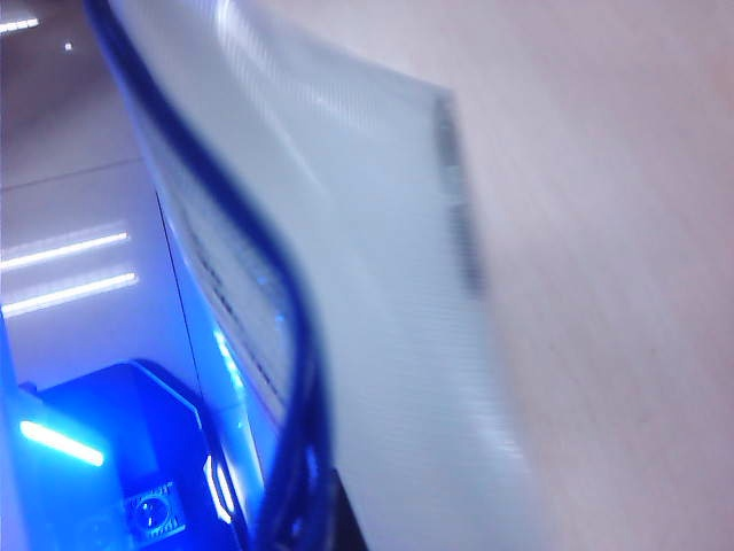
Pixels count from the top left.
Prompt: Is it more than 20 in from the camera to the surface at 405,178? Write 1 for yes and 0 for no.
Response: 0

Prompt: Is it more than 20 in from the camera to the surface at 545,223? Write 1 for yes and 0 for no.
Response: 0

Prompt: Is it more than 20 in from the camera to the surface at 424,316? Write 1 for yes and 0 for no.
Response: 0

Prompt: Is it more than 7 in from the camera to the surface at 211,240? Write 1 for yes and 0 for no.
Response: 1

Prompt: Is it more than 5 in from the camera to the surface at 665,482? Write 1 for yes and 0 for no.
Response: 1

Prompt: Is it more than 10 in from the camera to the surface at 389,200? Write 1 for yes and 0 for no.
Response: 1

